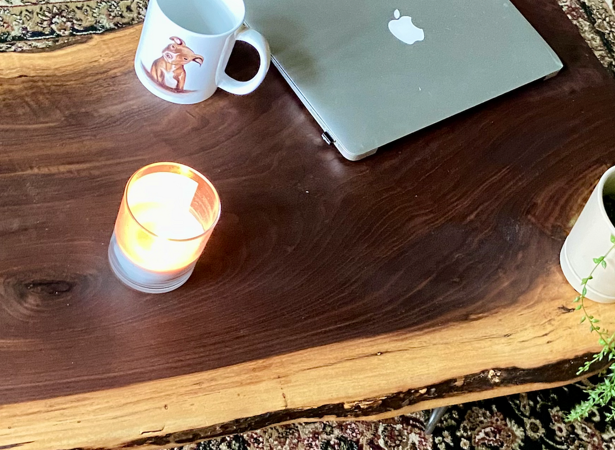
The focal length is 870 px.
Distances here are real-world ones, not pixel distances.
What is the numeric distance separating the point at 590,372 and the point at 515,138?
0.98 ft

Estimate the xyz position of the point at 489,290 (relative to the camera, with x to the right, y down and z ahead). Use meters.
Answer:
(0.20, 0.07, 1.00)

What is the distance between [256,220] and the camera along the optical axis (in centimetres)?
95

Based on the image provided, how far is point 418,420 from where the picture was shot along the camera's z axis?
1.41 m

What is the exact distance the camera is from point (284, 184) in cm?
99

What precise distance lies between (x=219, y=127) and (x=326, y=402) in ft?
1.11

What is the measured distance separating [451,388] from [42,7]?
1073mm

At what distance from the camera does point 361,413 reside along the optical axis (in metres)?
0.90

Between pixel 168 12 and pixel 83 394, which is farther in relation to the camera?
pixel 168 12

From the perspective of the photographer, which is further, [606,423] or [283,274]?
[606,423]

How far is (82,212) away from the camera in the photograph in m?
0.88

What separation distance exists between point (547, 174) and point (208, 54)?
0.46 m

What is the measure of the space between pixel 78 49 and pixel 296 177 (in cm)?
30

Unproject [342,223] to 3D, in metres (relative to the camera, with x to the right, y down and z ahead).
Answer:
(0.04, 0.00, 0.99)

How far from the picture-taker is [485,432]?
1438mm

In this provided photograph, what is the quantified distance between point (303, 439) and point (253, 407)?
0.53m

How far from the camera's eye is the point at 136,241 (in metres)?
0.81

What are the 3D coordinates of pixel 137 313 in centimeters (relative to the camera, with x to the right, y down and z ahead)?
(-17, 9, 84)

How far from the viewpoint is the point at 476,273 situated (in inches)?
39.8

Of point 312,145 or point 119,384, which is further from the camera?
point 312,145

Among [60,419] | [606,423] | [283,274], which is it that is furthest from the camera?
[606,423]

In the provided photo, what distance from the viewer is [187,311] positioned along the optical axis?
2.84ft

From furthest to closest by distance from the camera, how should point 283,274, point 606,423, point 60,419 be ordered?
point 606,423
point 283,274
point 60,419
